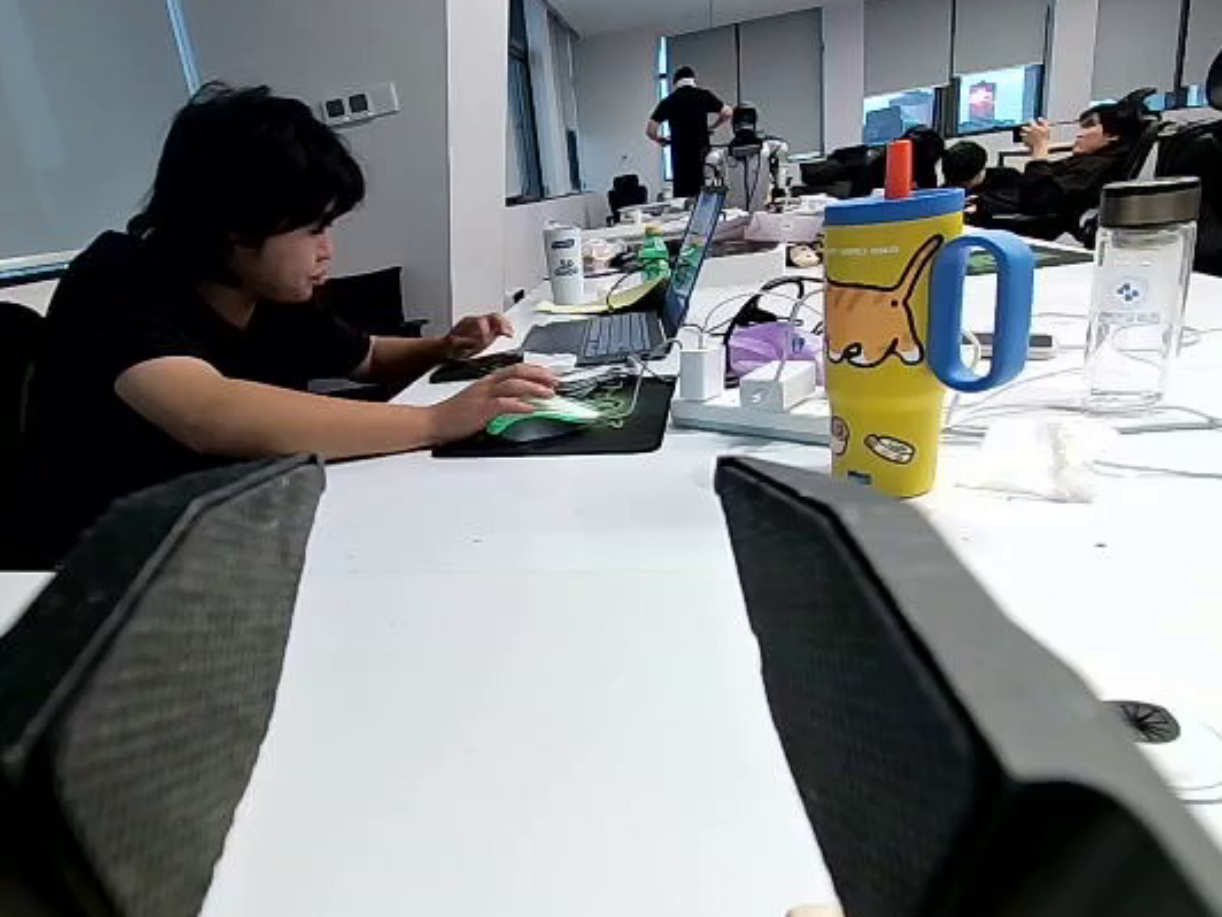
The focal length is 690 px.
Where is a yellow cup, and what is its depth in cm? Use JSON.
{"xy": [896, 256], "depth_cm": 44.8}
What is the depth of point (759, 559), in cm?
8.4
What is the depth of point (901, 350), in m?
0.466
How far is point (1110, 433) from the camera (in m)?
0.523
